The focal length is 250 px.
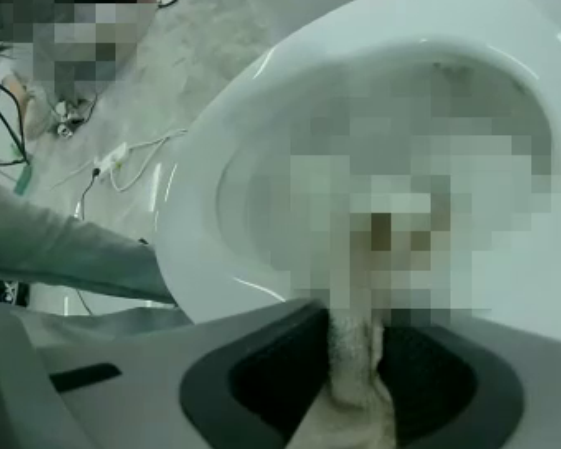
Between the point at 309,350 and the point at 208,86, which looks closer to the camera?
the point at 309,350

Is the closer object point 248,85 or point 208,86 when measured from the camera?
point 248,85

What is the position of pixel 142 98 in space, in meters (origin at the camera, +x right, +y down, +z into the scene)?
(-0.796, -0.649, 1.259)

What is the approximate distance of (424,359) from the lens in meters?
0.070

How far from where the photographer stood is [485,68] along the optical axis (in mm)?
160

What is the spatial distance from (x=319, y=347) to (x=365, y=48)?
0.829 ft

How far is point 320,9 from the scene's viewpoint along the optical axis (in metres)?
0.724

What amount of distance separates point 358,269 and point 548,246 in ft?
0.397

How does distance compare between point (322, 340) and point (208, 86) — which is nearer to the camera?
point (322, 340)

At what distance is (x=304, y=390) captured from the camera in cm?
9.5

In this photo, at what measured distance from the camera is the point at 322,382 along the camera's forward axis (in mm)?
106

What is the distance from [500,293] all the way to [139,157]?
1.240 m

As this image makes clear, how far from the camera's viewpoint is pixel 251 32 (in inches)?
43.50

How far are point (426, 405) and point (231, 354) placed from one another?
0.069 meters

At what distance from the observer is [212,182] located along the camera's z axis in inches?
9.46

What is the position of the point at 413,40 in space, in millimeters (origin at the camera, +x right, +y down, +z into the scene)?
(123, -184, 181)

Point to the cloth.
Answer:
(339, 430)

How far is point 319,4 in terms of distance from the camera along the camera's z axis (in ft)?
2.310
